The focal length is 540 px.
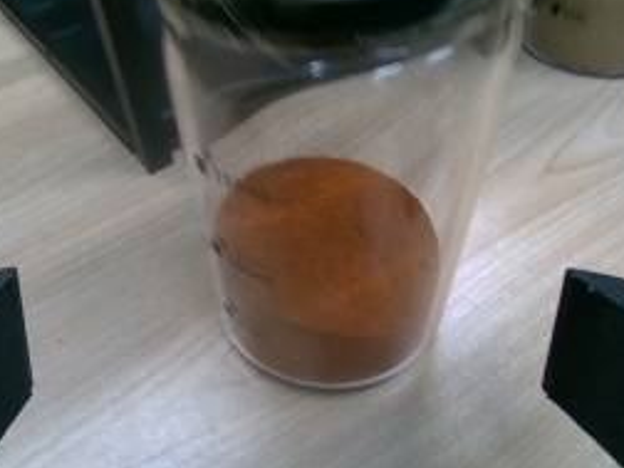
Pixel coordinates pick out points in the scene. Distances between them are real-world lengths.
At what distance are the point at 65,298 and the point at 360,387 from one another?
0.09 m

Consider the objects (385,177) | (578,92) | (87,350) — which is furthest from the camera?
(578,92)

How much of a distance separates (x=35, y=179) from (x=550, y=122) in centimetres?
18.9

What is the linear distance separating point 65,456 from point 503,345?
110 mm

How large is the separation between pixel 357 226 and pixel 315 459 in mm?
56

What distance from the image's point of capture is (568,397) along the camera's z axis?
9.4 cm

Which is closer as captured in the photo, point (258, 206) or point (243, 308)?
point (258, 206)

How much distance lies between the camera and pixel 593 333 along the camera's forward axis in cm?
8.8

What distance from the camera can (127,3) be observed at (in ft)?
0.49

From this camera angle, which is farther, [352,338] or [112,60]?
[112,60]

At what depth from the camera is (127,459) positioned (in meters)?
0.12

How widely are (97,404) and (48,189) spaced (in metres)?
0.09

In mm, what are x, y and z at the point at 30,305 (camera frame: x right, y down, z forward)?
(-81, 21, 145)

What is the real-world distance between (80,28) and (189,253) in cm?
15.7

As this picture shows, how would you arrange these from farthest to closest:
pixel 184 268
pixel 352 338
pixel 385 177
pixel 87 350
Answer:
1. pixel 184 268
2. pixel 87 350
3. pixel 352 338
4. pixel 385 177

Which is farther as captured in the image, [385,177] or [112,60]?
[112,60]

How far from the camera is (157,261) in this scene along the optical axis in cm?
15.9

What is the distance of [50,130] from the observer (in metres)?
0.21

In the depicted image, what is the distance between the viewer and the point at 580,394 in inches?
3.57

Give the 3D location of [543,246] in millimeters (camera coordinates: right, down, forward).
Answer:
(66, 4, 166)

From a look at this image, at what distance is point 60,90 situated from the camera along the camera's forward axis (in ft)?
0.76

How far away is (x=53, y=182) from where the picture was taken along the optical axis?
0.607 feet

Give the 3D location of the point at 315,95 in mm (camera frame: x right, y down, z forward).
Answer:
(0, -20, 82)
